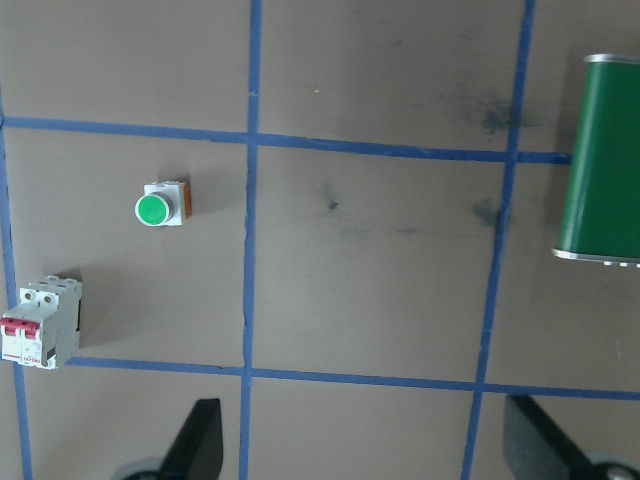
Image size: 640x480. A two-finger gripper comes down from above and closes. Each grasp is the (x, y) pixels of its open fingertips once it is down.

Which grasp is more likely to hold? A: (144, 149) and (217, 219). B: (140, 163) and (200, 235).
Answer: B

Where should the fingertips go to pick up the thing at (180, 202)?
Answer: [[128, 198], [203, 208]]

